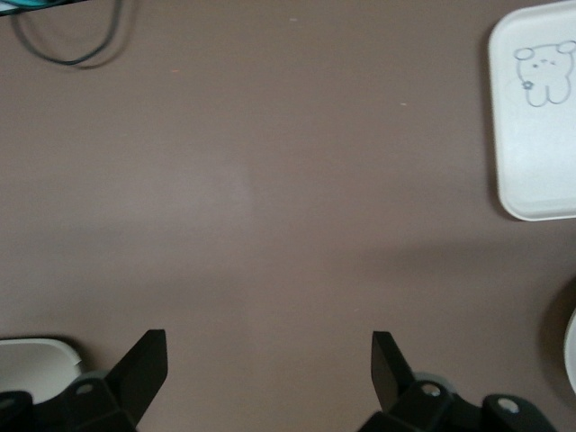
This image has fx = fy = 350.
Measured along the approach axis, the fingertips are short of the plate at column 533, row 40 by 22.2 cm.
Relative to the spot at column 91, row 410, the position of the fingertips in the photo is higher.
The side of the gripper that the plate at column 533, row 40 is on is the right.
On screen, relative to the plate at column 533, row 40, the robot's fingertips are lower.
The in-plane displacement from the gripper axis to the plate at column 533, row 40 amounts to 26.5 cm right and 23.2 cm up.
